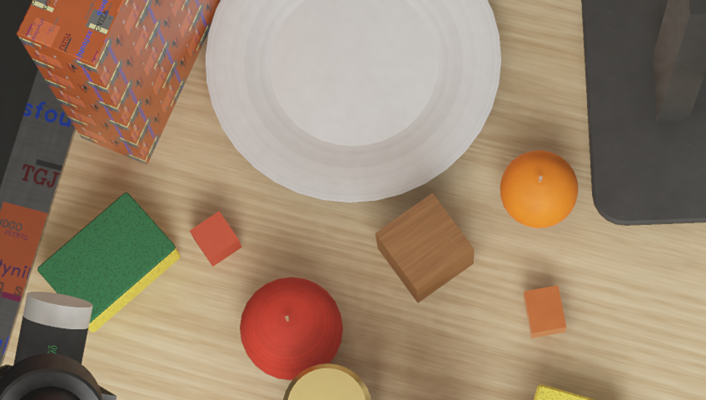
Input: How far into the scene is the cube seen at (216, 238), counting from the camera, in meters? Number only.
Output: 1.78
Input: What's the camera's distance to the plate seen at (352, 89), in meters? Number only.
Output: 1.83
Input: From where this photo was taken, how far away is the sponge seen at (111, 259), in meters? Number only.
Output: 1.77
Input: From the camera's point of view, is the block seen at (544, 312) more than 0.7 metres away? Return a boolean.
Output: true
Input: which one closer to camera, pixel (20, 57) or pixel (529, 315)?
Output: pixel (529, 315)
